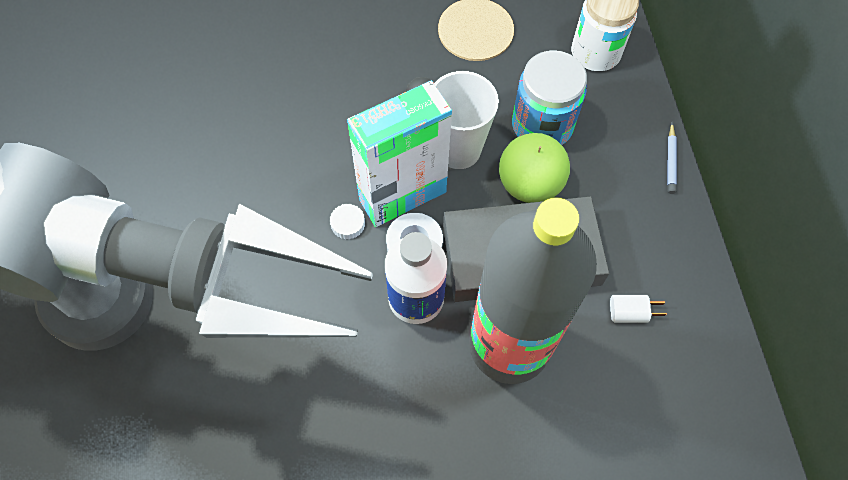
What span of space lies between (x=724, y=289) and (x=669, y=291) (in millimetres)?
61

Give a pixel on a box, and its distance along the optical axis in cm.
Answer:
[401,152], 77.2 cm

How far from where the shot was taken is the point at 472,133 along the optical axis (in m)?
0.833

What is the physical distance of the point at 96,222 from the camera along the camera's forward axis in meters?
0.586

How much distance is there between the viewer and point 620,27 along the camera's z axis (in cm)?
90.5

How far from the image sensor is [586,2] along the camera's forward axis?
91.3cm

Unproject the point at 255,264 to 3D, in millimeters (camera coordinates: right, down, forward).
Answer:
(-188, 27, 871)

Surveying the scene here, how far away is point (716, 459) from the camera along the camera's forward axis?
788 millimetres

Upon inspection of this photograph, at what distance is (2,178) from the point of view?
0.582 m

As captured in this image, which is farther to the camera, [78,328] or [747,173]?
[747,173]

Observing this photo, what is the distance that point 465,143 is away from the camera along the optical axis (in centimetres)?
85.5

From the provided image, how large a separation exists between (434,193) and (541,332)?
287 millimetres

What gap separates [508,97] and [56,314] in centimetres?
56.9

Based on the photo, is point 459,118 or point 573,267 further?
point 459,118

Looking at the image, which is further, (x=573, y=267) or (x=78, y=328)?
(x=78, y=328)

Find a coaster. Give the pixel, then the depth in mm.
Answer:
[476, 29], 1001 mm

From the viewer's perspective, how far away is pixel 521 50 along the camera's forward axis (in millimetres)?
993

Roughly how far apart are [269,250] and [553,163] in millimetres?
364

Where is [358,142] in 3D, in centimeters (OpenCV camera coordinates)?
(-6.3, -9.4, 75.0)
